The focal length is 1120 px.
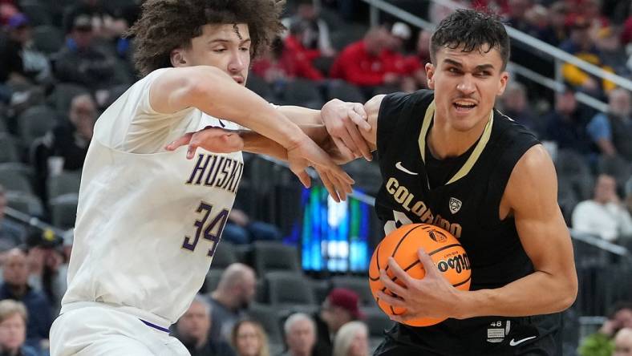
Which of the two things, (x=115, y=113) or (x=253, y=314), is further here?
(x=253, y=314)

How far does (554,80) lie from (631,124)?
1.48m

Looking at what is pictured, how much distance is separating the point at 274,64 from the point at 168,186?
31.7 feet

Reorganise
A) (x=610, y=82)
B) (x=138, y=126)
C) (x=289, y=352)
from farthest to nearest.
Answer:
(x=610, y=82) → (x=289, y=352) → (x=138, y=126)

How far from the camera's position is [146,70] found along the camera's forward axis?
517 cm

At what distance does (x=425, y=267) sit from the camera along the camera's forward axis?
449cm

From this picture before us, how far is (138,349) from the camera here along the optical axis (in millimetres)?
4410

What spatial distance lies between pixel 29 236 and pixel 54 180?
124 centimetres

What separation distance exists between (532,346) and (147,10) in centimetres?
233

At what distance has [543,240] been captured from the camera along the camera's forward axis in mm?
4645

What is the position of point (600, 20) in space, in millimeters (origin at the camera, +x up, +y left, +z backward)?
(2580, -4655, -18359)

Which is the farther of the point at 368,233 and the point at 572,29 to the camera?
the point at 572,29

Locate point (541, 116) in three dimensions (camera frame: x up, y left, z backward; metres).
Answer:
(0.84, -3.07, -15.27)

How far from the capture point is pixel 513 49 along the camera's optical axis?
16391 mm

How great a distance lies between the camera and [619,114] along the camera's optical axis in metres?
15.0

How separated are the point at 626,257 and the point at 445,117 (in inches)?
301

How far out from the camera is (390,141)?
5.07 meters

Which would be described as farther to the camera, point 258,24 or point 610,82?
point 610,82

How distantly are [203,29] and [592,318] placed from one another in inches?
308

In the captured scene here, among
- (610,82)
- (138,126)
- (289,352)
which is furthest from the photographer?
(610,82)

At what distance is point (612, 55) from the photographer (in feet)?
55.2

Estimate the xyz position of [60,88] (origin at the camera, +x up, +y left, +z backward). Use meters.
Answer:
(0.98, 2.80, -12.27)

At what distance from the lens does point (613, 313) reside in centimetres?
1044
